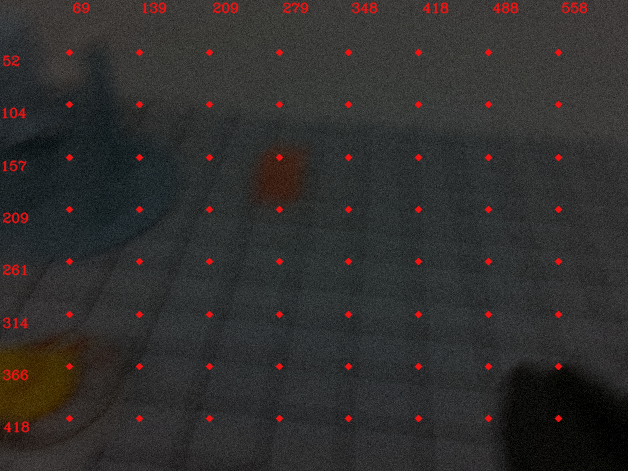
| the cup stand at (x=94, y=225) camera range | 50.0cm. |
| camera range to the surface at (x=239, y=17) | 60.6cm. |
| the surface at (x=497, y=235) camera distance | 54.0cm. |
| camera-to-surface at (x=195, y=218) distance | 52.7cm. |
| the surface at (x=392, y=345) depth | 43.4cm. |
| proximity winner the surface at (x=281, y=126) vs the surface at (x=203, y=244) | The surface at (x=203, y=244). |
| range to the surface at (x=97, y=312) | 43.7cm. |
